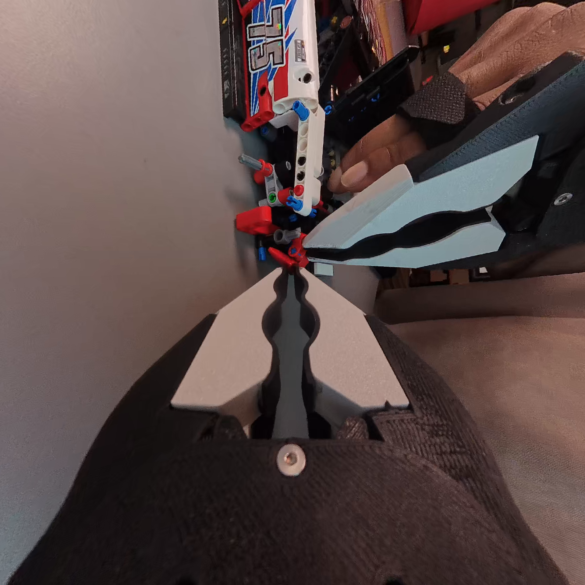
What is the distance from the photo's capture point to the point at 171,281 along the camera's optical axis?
0.107 m

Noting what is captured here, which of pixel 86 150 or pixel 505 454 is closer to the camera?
pixel 86 150

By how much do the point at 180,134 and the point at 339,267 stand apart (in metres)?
0.186

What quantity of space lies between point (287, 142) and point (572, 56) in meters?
0.124

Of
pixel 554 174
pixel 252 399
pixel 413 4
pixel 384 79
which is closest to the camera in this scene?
pixel 252 399

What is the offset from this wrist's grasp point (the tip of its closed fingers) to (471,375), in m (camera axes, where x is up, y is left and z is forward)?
(-0.094, -0.171, 0.082)

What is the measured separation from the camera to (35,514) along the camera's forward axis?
0.225 ft

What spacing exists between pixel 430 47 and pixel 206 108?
5.941 meters

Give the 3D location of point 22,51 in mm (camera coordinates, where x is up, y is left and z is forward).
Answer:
(72, 81, 74)

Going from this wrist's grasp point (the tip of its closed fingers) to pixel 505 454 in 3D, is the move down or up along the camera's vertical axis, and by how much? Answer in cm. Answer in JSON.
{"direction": "down", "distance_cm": 14.2}

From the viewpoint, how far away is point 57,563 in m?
0.040

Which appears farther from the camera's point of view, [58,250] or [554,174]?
[554,174]

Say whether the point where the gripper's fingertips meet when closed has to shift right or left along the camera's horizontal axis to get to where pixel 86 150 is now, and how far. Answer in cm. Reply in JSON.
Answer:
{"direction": "left", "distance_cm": 7.1}

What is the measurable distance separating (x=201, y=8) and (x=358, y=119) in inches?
4.06

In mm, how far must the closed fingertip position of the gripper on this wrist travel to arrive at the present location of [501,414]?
220

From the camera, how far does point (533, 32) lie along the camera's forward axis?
0.337 ft

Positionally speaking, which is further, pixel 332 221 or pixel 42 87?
pixel 332 221

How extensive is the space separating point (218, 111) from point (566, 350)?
1.098 ft

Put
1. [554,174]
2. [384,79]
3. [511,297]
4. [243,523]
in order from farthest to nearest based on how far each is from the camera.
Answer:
[511,297] > [384,79] > [554,174] > [243,523]

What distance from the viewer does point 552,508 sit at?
168mm

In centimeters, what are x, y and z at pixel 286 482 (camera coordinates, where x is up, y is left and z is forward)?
(-3.7, 0.1, 4.7)

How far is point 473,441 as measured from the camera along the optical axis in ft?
0.187

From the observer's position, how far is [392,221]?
0.116m

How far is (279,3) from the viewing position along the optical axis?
0.443 ft

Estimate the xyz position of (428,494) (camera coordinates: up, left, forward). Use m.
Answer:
(-0.037, -0.025, 0.045)

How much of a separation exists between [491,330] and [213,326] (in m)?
0.292

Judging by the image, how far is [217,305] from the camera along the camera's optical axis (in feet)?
0.417
